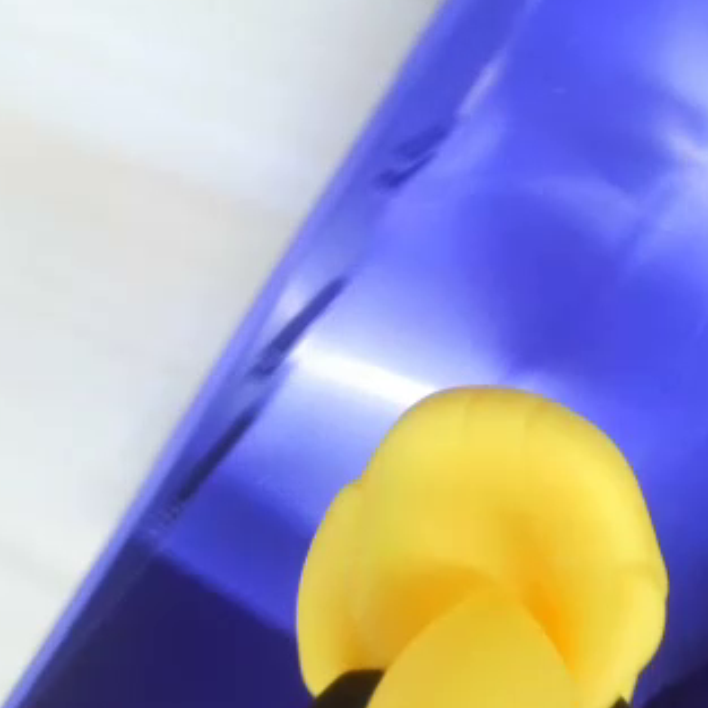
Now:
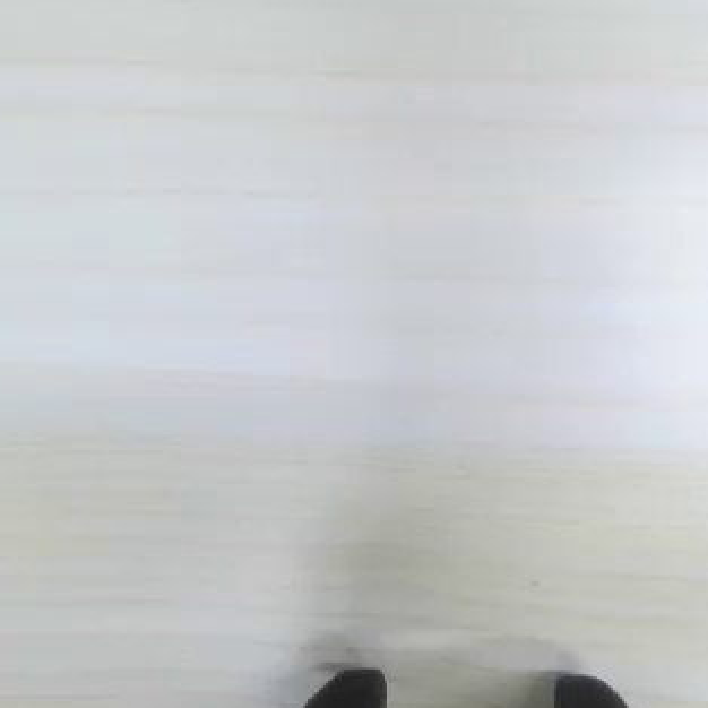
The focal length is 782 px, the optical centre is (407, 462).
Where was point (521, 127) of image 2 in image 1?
out of view
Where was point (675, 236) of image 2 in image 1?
out of view
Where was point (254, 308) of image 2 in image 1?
out of view
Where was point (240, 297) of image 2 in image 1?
out of view
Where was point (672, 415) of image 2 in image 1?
out of view
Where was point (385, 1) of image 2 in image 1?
out of view
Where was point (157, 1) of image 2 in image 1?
out of view
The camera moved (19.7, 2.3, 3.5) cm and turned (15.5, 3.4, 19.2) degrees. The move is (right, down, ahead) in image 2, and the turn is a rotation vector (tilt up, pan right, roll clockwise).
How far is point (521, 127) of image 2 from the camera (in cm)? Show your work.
In image 1: out of view, so can't triangulate
Depth ≈ 12.7 cm
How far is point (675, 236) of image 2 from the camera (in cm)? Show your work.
In image 1: out of view, so can't triangulate
Depth ≈ 12.6 cm
